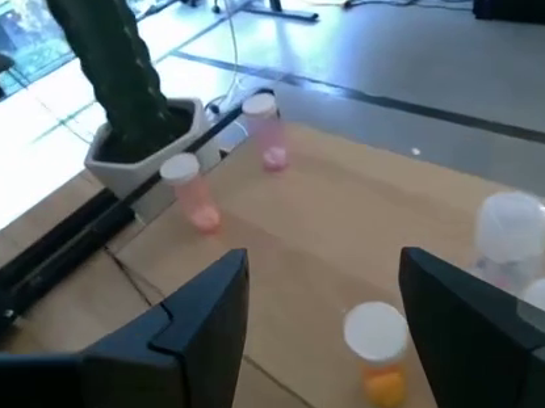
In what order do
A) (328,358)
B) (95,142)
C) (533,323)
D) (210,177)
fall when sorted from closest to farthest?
(533,323) < (328,358) < (210,177) < (95,142)

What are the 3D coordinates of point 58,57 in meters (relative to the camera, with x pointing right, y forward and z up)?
(-1.670, 3.350, 1.151)

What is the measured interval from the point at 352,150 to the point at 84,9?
10.62 inches

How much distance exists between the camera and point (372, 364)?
174 mm

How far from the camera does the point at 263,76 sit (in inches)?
100.82

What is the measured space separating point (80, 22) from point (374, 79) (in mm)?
2080

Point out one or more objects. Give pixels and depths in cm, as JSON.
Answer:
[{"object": "small orange bottle", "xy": [378, 348], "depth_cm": 17.3}]

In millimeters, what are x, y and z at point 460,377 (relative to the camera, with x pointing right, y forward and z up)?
(34, 77, -31)

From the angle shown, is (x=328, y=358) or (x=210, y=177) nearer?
(x=328, y=358)

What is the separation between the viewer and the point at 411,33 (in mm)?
2527

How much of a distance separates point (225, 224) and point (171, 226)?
0.046m

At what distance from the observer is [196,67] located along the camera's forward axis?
2844 mm

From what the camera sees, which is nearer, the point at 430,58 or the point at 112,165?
the point at 112,165

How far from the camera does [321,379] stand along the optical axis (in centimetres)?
23.2

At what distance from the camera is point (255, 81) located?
8.293 ft

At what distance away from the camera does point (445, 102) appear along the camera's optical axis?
199.6 cm

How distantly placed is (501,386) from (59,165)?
267.2 cm

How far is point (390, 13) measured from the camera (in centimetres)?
276.7
